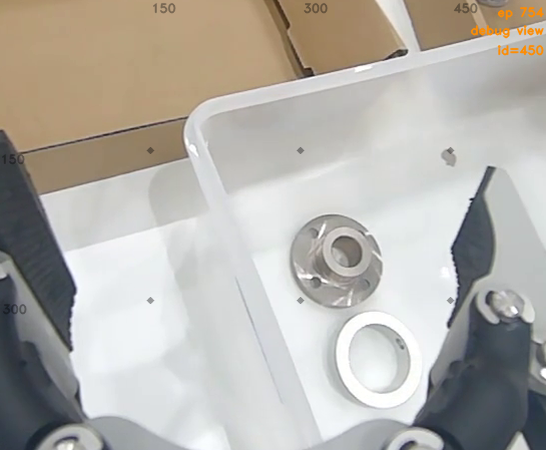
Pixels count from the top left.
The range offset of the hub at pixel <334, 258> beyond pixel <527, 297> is 21.3 cm.
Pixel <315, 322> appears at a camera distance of 30.3 cm.
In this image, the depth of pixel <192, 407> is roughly 27.2 cm.
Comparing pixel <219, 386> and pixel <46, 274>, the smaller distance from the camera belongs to pixel <46, 274>.
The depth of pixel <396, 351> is 30.8 cm.
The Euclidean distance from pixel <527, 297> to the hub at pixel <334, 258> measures 21.3 cm.
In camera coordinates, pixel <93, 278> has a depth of 28.0 cm.
